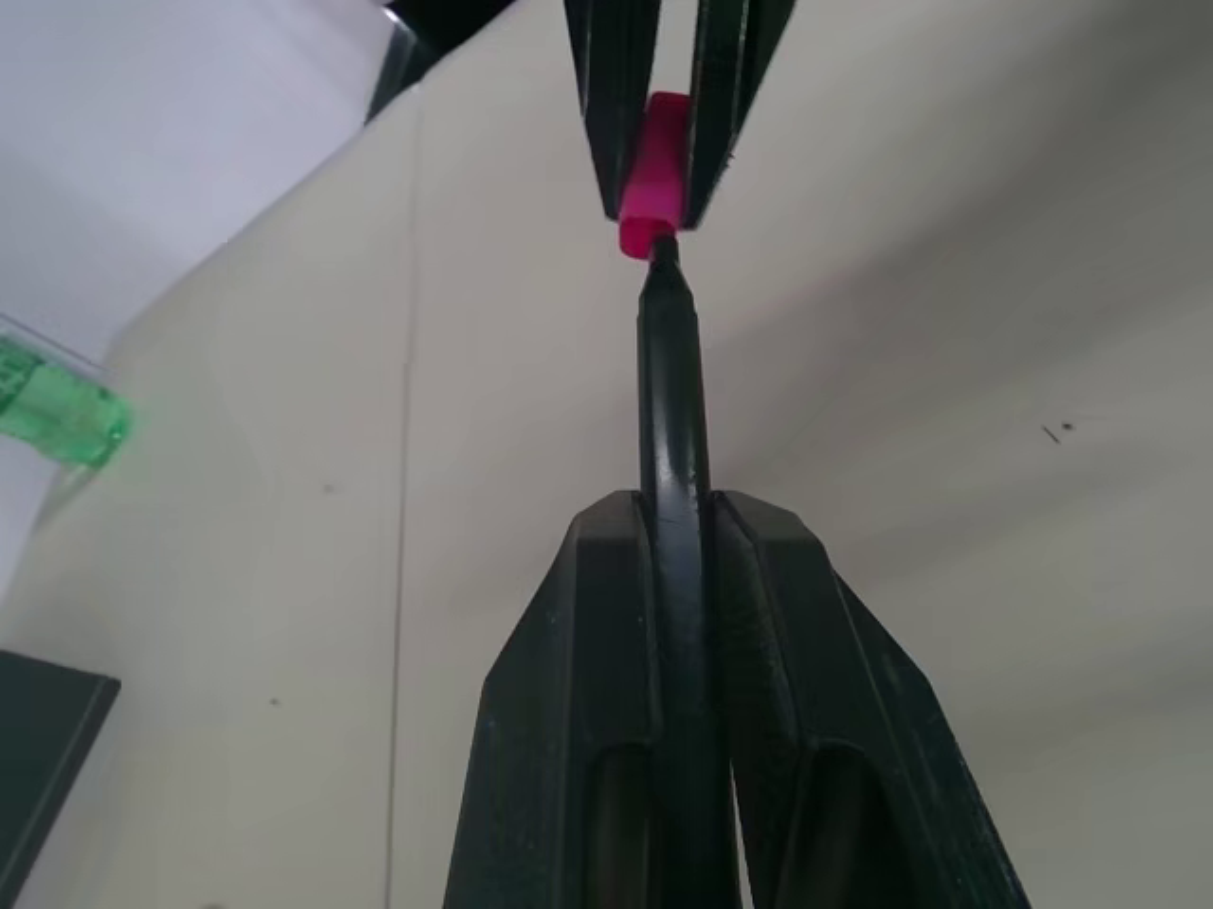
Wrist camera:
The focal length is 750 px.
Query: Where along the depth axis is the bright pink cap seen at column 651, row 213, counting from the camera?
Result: 11 cm
